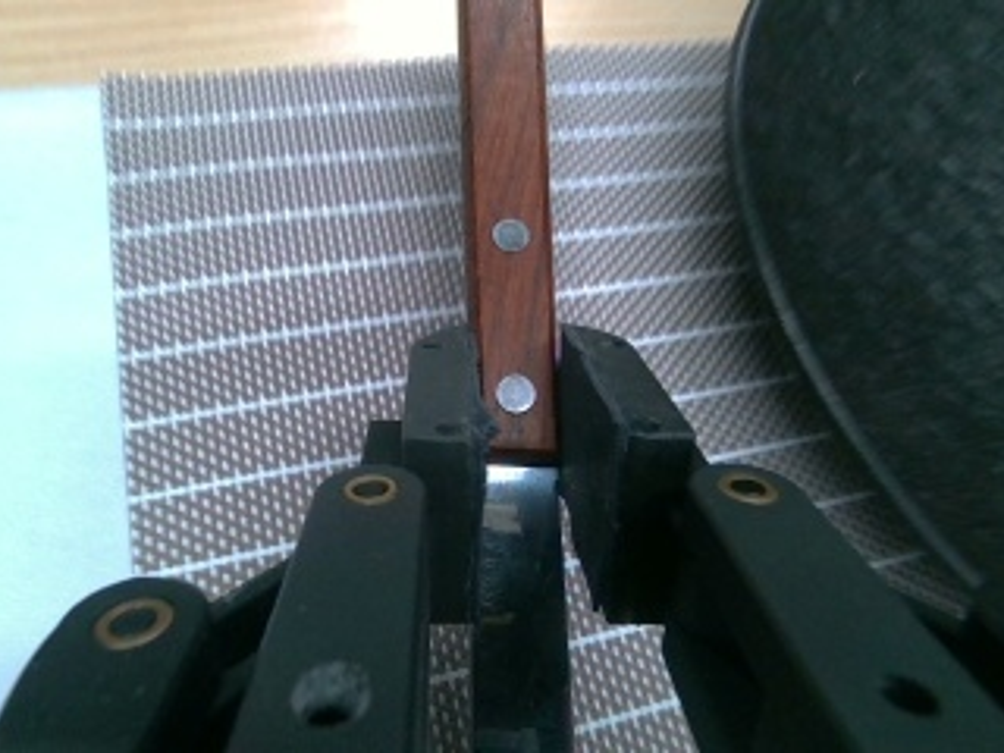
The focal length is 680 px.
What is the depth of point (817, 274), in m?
0.125
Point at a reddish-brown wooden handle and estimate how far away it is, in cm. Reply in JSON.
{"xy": [503, 70], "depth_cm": 11.3}
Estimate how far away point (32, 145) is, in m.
0.133
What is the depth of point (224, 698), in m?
0.061
